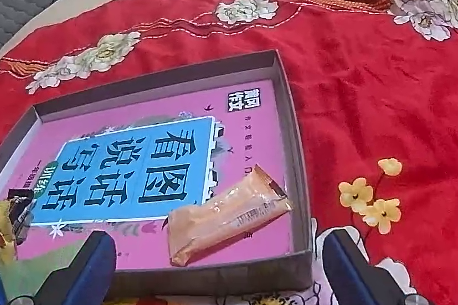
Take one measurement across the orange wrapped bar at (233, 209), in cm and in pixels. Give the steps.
Actual span ≈ 7.8 cm
Edge pixels: (168, 246), (278, 185)
Apparent span = √((278 − 168)² + (246 − 185)²) = 126 px
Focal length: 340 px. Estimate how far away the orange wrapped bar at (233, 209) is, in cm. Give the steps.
Depth = focal length × actual span ÷ apparent span = 340 × 7.8 ÷ 126 = 21.0 cm
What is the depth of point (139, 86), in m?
0.356
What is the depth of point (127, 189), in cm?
26.1
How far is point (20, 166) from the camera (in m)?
0.328
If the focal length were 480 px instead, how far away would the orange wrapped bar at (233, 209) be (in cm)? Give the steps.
Depth = focal length × actual span ÷ apparent span = 480 × 7.8 ÷ 126 = 29.7 cm
